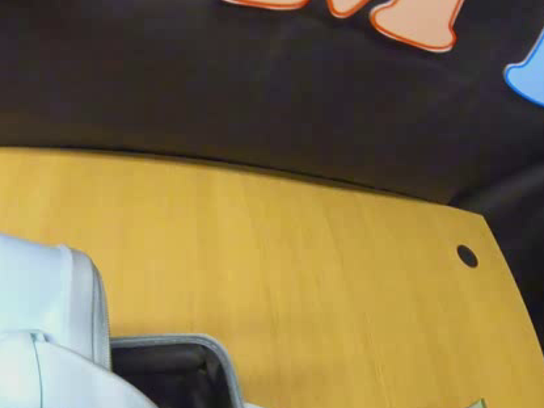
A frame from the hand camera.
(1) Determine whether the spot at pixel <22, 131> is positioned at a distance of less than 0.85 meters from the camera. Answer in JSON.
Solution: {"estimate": true}
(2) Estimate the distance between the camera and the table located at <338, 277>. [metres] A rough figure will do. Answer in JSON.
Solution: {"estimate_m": 0.50}
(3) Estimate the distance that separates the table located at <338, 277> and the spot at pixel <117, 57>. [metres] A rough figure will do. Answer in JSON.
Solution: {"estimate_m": 0.38}
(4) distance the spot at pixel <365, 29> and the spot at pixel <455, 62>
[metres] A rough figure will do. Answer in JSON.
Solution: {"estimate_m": 0.12}
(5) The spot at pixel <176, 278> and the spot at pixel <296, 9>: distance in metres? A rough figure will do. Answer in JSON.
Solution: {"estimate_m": 0.33}
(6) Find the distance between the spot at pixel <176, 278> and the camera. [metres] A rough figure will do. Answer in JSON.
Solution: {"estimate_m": 0.42}
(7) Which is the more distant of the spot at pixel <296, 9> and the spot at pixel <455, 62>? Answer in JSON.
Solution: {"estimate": "spot at pixel <455, 62>"}
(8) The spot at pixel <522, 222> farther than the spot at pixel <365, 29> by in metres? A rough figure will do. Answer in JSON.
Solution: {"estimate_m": 0.34}
